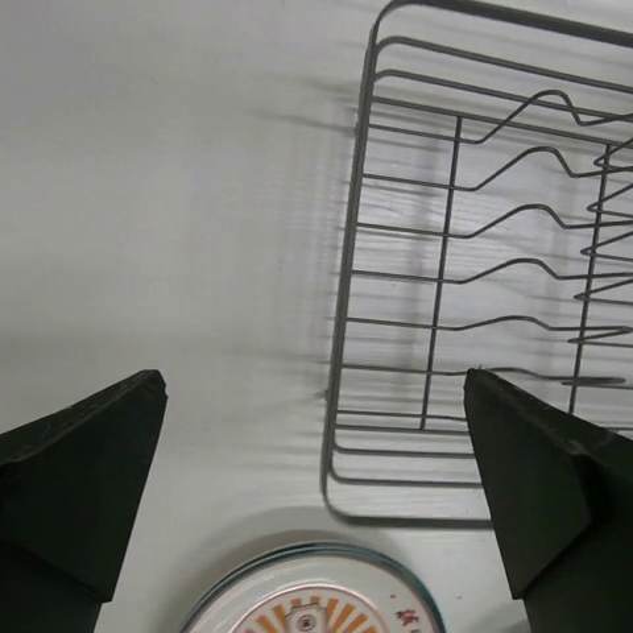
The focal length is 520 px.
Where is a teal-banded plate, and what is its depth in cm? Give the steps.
Pixel: (305, 587)
Edge pixels: (212, 587), (423, 587)
Size in the image = 423 - 212 = 211 px
Actual size ≈ 15.3 cm
Distance = focal length × actual size / size in the image = 520 × 15.3 / 211 = 37.7 cm
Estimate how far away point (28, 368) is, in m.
0.319
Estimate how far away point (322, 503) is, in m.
0.364
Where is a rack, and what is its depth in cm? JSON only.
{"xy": [547, 223], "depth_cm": 37.0}
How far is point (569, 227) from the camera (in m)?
0.371
